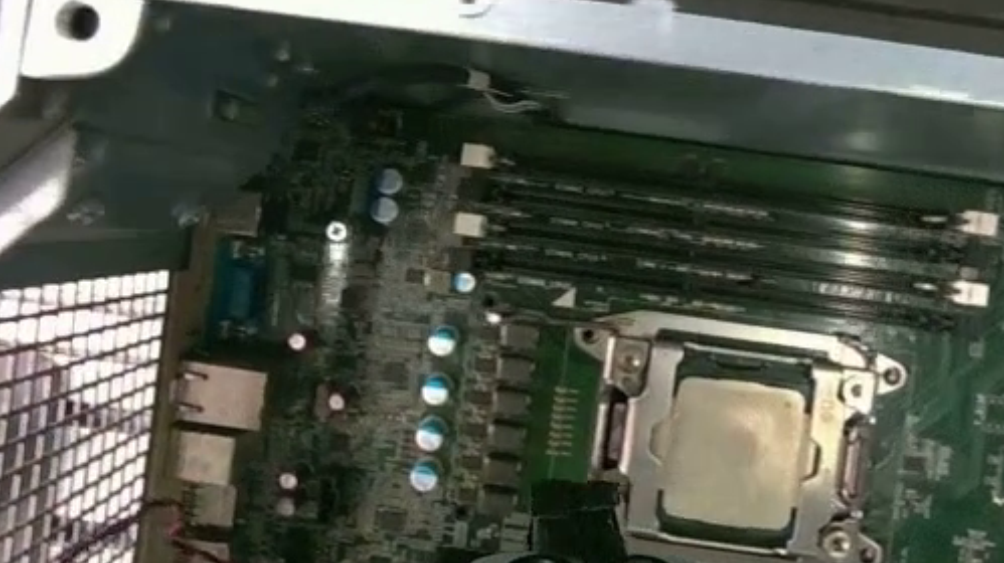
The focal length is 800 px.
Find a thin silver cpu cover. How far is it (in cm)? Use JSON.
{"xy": [735, 455], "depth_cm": 23.8}
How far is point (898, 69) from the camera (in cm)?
9.9
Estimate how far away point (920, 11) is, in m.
0.098
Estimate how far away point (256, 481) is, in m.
0.247
